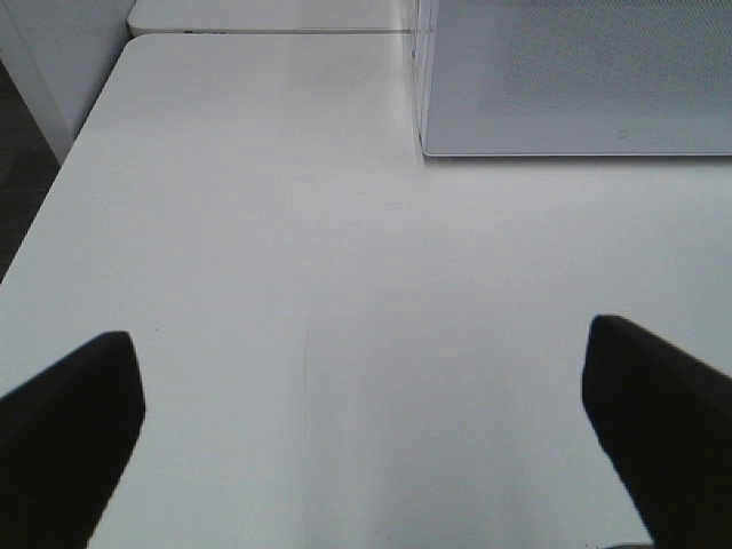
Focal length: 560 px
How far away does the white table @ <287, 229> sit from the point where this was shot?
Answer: 19.4 in.
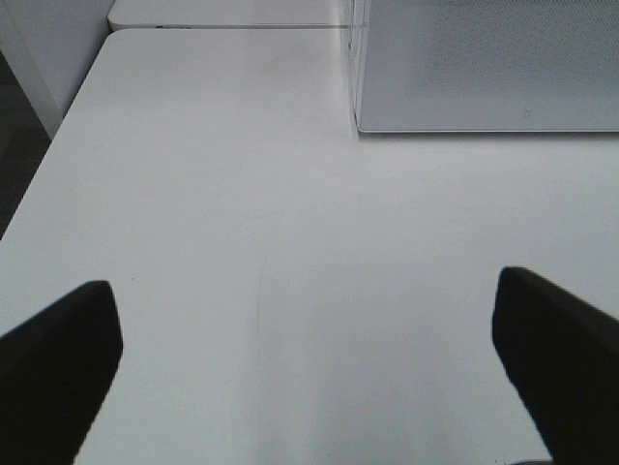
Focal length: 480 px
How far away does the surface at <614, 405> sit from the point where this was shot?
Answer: 3.1 in.
